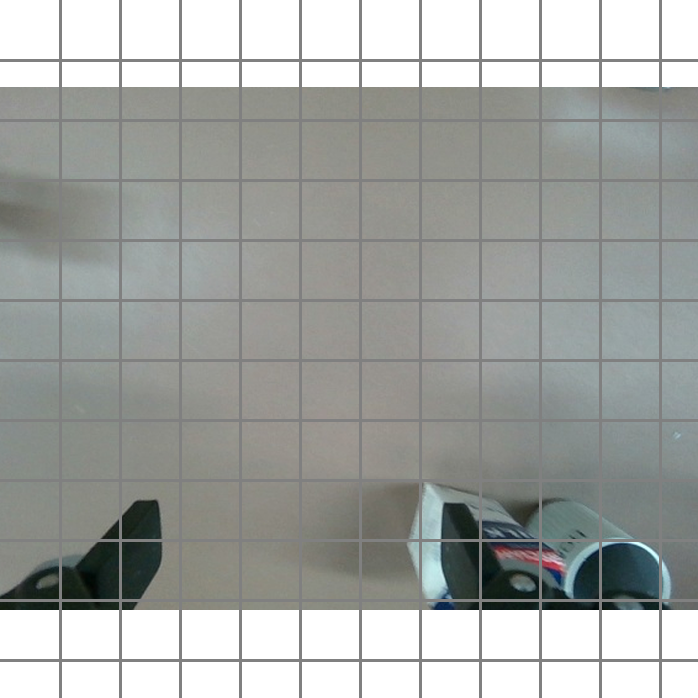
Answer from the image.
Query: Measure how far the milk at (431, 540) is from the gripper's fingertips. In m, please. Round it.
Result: 0.30 meters in a straight line.
